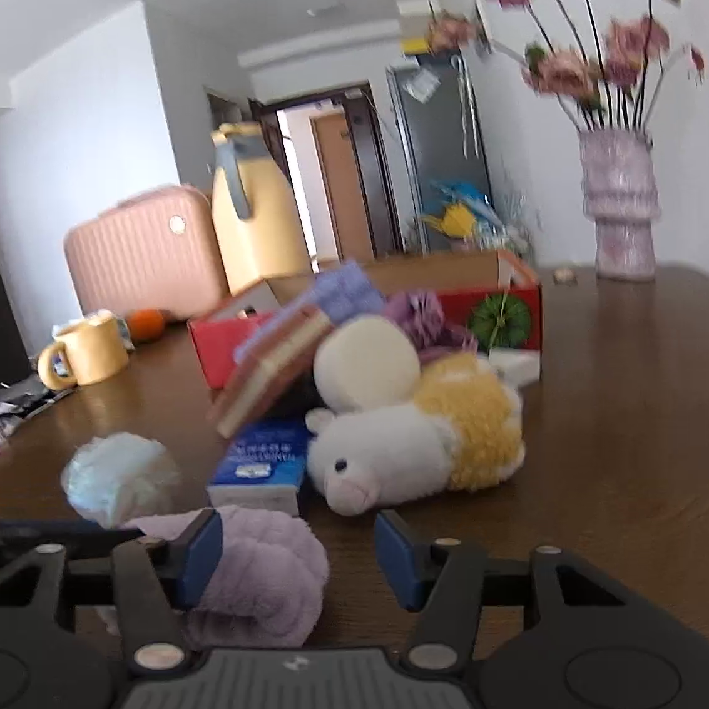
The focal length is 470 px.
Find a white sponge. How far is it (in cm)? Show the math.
Pixel: (368, 361)
Edge pixels: (314, 374), (415, 351)
Apparent span = √((415 − 314)² + (374 − 351)²) = 104 px
True span ≈ 6.4 cm
Distance = focal length × true span ÷ apparent span = 470 × 6.4 ÷ 104 = 28.9 cm
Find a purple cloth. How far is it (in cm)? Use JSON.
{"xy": [417, 313], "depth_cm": 32.4}
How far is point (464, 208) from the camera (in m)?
2.48
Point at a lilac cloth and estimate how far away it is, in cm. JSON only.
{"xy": [264, 592], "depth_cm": 14.8}
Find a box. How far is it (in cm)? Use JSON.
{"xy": [260, 471], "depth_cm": 25.7}
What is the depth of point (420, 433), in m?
0.22
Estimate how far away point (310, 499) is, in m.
0.27
